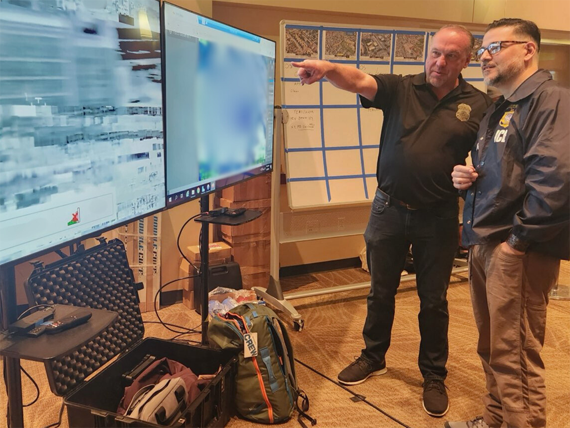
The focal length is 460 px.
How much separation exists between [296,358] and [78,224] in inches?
61.6

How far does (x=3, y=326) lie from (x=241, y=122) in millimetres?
1298

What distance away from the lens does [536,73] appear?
1.57 m

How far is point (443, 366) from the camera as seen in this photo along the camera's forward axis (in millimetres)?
2162

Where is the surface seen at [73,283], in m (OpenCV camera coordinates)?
(-0.68, 0.23, 1.48)

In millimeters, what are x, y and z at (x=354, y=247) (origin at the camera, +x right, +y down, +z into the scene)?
(598, 288, 3939)

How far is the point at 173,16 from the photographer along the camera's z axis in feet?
5.20

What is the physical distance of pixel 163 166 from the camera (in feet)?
5.33

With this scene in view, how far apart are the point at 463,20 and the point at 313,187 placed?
2072mm

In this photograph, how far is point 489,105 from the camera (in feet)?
6.39

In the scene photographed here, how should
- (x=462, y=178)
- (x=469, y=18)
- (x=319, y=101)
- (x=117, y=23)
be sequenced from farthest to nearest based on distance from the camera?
(x=469, y=18)
(x=319, y=101)
(x=462, y=178)
(x=117, y=23)

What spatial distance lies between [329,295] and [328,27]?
5.97 feet

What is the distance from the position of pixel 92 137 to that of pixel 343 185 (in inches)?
79.3

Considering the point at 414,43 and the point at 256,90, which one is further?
the point at 414,43

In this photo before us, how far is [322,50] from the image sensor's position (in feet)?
9.32

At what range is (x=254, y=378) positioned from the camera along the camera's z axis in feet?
6.33

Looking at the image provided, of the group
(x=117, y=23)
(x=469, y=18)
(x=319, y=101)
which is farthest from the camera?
(x=469, y=18)

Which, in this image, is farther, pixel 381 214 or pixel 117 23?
pixel 381 214

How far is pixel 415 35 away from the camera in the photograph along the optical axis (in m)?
3.08

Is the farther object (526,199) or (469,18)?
(469,18)

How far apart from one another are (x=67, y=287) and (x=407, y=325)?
82.4 inches

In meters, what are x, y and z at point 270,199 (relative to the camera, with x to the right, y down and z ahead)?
(-0.10, -0.10, 3.17)

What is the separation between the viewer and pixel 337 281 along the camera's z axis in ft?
11.9
